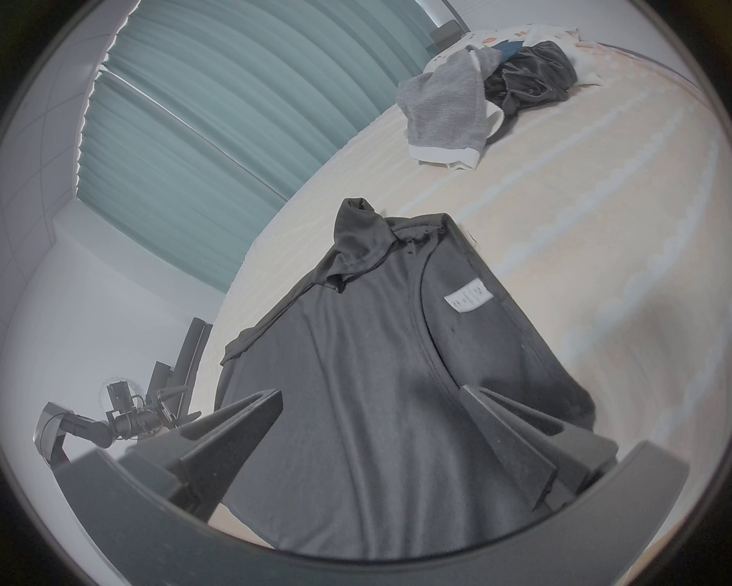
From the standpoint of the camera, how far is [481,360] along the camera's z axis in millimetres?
114

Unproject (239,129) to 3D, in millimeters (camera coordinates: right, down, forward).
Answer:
(-879, -1139, 985)

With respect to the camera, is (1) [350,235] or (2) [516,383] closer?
(2) [516,383]

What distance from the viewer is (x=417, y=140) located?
0.862 feet

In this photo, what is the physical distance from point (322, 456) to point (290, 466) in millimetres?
61

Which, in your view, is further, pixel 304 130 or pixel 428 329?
pixel 304 130

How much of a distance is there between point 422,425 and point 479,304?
95mm

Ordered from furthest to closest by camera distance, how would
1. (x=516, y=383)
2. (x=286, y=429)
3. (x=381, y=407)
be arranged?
1. (x=286, y=429)
2. (x=381, y=407)
3. (x=516, y=383)

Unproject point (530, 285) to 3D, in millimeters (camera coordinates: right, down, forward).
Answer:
(117, -6, 115)

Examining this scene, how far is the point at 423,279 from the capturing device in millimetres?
177

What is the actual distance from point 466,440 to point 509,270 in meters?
0.12

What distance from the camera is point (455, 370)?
4.85 inches

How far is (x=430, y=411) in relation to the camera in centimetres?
11.9

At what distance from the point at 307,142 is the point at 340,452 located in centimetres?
162.1

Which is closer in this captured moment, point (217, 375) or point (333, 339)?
point (333, 339)

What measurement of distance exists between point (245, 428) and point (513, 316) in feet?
0.52

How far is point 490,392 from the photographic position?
0.244 feet

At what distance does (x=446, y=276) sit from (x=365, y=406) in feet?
0.43

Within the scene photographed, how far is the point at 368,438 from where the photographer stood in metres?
0.14

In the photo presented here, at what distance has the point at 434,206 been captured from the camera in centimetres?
22.1

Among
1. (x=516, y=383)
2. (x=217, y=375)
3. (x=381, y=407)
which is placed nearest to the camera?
(x=516, y=383)

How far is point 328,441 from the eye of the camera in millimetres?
160

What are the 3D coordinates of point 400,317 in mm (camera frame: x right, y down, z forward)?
(32, 22, 177)
